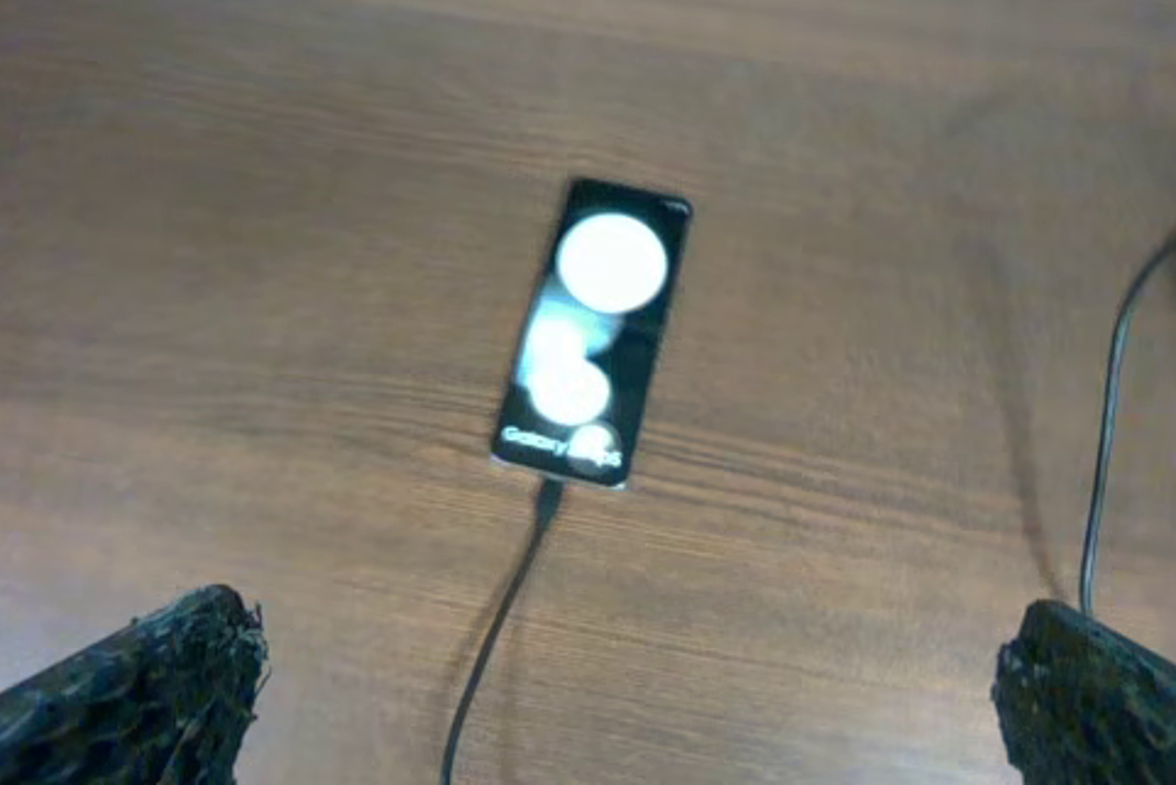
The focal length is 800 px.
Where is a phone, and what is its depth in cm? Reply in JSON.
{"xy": [565, 431], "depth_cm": 40.2}
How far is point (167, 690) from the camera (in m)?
0.08
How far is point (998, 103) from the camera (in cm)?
48.4
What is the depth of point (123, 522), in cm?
38.4
